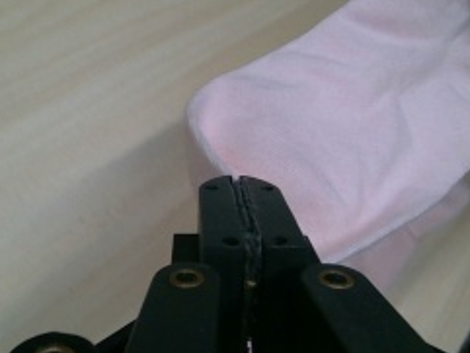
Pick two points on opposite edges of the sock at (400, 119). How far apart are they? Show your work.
Actual size ~ 7.8 cm
Opposite edges: (331, 16), (447, 189)
Apparent size = sqrt((447 - 331)**2 + (189 - 16)**2) = 208 px
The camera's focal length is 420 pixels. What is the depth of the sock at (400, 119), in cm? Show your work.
Depth = focal length * actual size / apparent size = 420 * 7.8 / 208 = 15.8 cm
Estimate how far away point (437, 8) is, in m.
0.168
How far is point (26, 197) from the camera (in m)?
0.174
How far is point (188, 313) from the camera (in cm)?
6.4
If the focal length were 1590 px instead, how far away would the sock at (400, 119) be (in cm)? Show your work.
Depth = focal length * actual size / apparent size = 1590 * 7.8 / 208 = 59.6 cm
